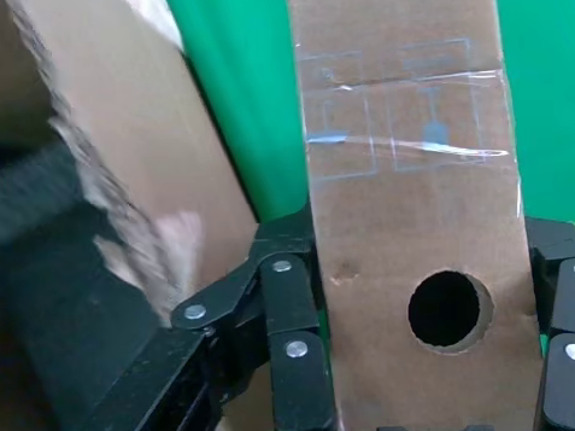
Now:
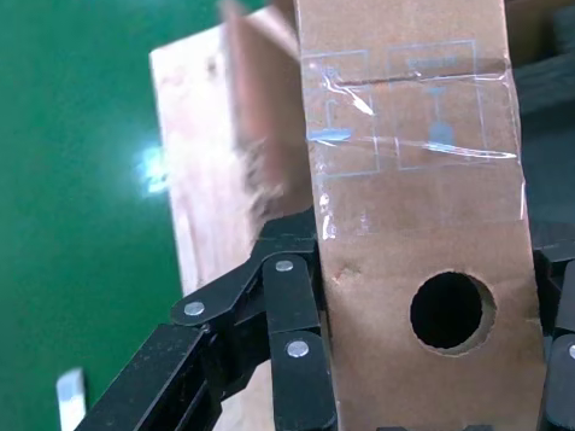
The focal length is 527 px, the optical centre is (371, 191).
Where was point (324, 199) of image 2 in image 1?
moved
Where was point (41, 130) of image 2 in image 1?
out of view
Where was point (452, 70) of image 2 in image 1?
moved
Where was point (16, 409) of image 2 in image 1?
out of view
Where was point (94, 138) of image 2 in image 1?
out of view
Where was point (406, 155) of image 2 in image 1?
moved
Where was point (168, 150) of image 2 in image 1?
out of view
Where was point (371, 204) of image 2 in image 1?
moved
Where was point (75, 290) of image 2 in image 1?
out of view
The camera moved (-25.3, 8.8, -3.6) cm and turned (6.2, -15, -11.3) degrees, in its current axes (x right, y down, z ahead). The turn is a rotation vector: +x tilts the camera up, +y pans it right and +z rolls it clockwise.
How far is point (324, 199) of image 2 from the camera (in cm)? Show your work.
Same point in image 1: it moved, so can't triangulate
Depth ≈ 13.2 cm
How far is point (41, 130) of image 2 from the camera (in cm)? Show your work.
Same point in image 1: out of view, so can't triangulate
Depth ≈ 57.0 cm
